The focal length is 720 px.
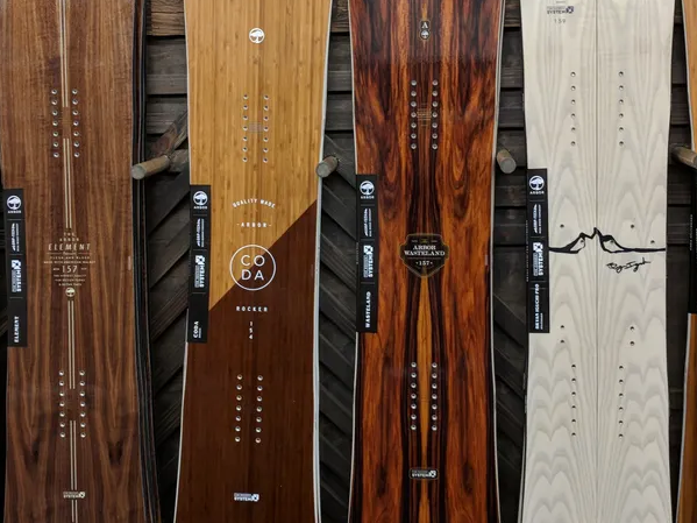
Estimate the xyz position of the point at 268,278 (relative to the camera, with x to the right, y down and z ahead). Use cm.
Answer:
(-19, 4, 173)

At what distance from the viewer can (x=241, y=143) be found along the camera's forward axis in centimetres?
171

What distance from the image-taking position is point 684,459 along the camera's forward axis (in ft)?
5.73

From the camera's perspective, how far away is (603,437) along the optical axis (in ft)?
5.48

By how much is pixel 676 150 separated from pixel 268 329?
1.04 meters

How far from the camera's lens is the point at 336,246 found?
72.6 inches

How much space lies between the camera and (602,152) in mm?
1635

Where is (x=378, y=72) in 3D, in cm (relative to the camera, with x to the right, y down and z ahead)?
(7, -45, 167)

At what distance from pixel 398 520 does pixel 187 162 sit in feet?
3.27

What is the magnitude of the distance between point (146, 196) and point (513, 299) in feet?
3.20

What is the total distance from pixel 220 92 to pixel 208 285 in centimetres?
46

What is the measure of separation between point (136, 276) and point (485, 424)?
90 centimetres

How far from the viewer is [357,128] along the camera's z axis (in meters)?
1.69

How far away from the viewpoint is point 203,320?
1.75 meters

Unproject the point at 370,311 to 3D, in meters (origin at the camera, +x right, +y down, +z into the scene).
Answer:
(0.05, 0.12, 1.71)

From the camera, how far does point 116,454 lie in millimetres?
1777

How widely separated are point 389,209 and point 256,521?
80 cm

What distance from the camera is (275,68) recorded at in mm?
1703
